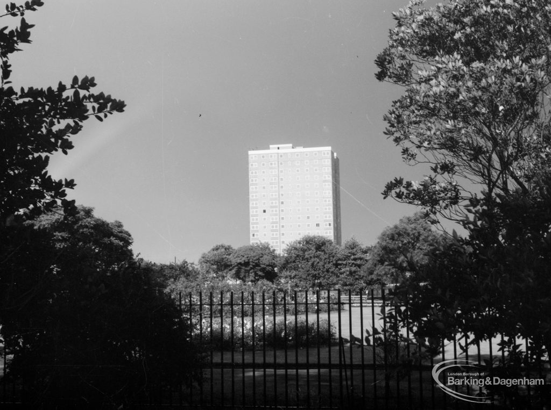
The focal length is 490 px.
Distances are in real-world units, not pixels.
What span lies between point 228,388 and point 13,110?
19.8 feet

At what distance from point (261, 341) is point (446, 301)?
35.9ft

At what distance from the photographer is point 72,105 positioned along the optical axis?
19.2 feet

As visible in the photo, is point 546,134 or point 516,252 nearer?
point 516,252

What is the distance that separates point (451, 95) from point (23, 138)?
22.3 feet

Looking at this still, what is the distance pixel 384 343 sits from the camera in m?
5.00

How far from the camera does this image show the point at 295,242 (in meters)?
75.8

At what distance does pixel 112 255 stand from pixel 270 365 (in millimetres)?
4647

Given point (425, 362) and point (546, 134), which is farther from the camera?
point (425, 362)

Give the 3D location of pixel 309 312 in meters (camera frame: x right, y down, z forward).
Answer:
(2.06, 6.48, 29.61)

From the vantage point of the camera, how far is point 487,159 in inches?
346

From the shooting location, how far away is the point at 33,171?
18.6 ft

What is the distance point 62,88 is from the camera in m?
5.76

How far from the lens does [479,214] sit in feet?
16.3

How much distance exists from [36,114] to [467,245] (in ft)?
16.5

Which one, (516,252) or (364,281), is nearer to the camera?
(516,252)

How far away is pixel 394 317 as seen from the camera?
16.2 ft

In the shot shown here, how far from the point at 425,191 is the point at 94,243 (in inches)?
1275

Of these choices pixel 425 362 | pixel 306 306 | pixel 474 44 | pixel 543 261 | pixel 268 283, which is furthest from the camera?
pixel 268 283

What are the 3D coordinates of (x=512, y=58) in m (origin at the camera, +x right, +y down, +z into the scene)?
(3.92, -2.42, 8.12)

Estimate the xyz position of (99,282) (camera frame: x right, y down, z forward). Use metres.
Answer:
(-2.25, 0.99, 6.29)

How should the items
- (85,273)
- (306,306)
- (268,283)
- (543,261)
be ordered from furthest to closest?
(268,283) → (306,306) → (85,273) → (543,261)

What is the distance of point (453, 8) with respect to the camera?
378 inches
